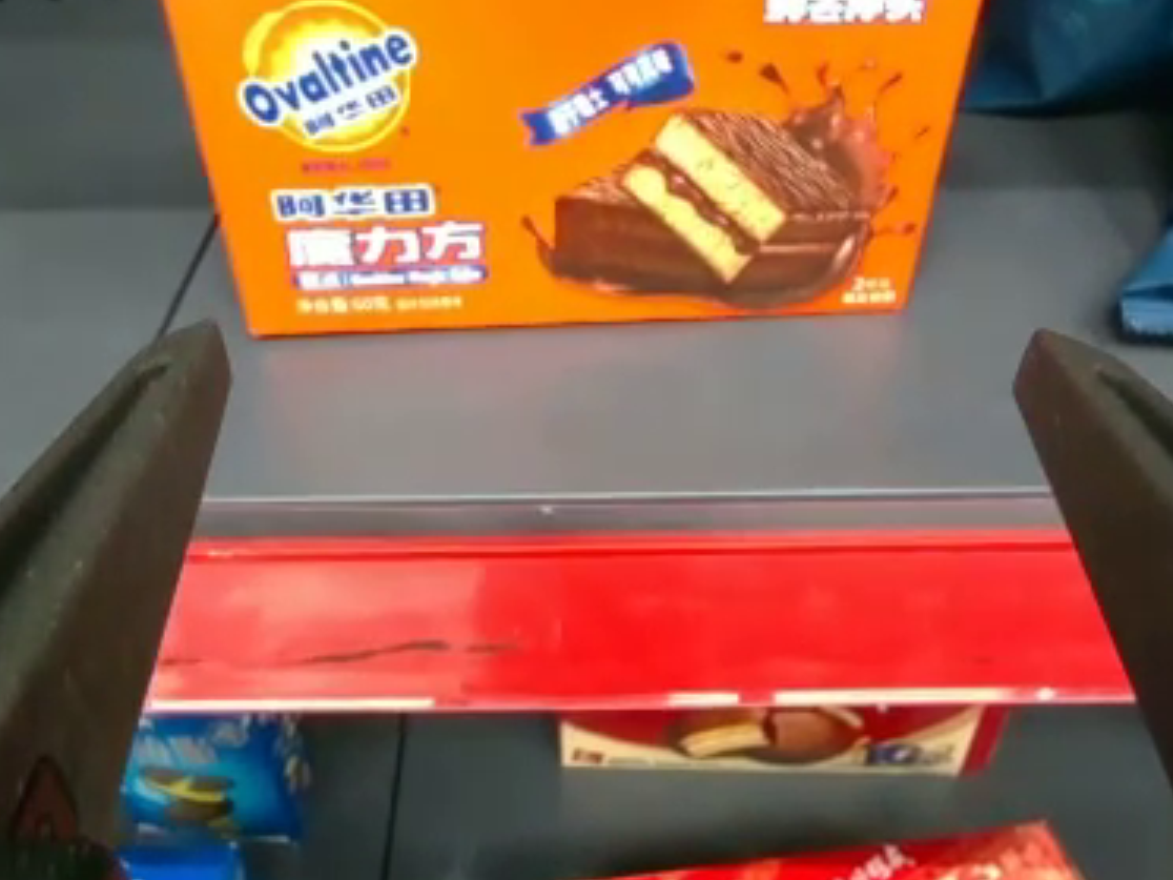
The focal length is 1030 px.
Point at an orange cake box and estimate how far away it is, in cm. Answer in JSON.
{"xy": [572, 96], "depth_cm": 23.7}
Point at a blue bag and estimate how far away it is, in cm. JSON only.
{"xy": [1089, 42], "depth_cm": 35.7}
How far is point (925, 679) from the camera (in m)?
0.237
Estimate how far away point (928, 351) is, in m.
0.268
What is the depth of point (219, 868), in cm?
47.0
